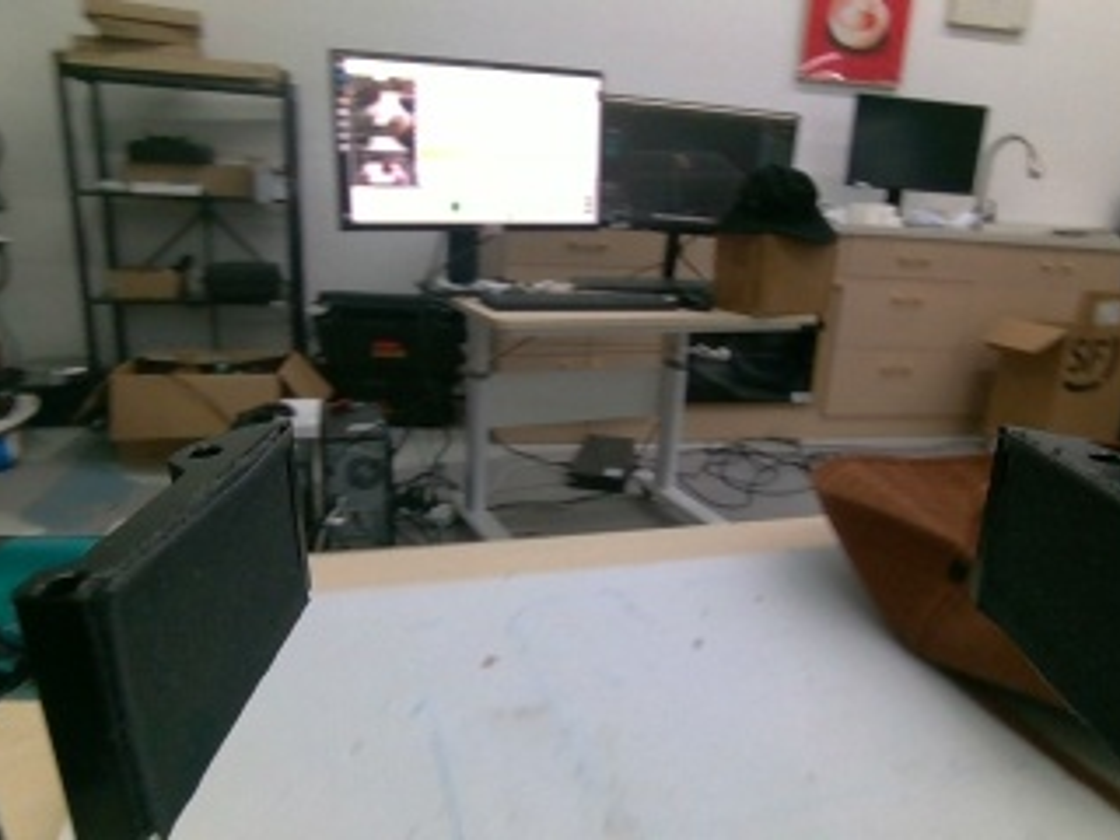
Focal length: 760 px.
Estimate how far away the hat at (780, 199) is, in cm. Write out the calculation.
True size: about 15.0 cm
Edges: (777, 231), (784, 165)
Apparent size = sqrt((784 - 777)^2 + (231 - 165)^2) = 66 px
Depth = focal length * true size / apparent size = 760 * 15.0 / 66 = 172.7 cm
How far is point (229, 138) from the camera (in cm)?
294.2
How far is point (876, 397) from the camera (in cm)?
318.4
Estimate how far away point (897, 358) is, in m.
3.15
